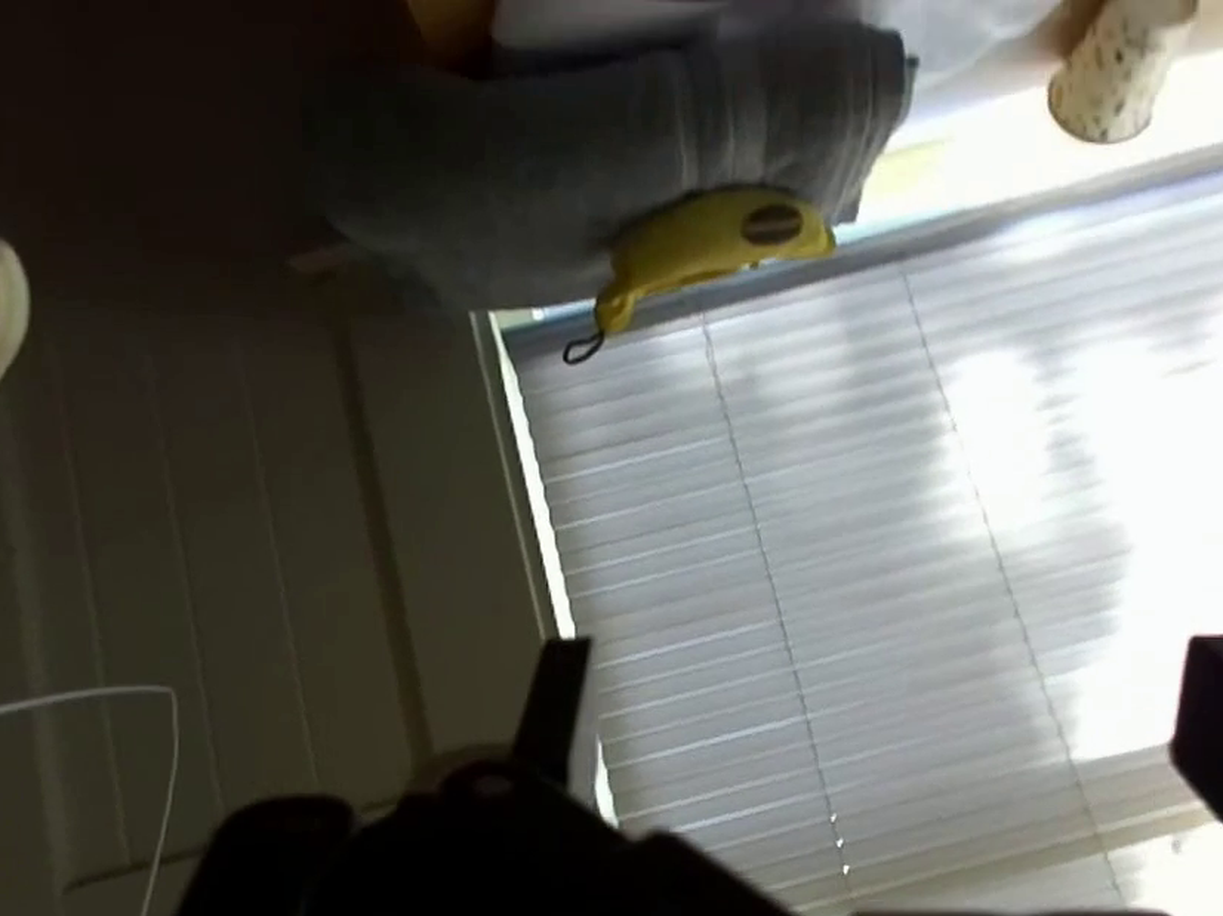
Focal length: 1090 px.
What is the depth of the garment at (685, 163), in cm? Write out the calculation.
Physical span ≈ 38.8 cm
Endpoints: (319, 202), (885, 142)
Span in pixels = √((885 − 319)² + (202 − 142)²) = 569 px
Distance from the camera = focal length × physical span ÷ span in pixels = 1090 × 38.8 ÷ 569 = 74.3 cm
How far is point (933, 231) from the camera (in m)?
0.962
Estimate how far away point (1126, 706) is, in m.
0.908
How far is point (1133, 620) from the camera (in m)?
0.919
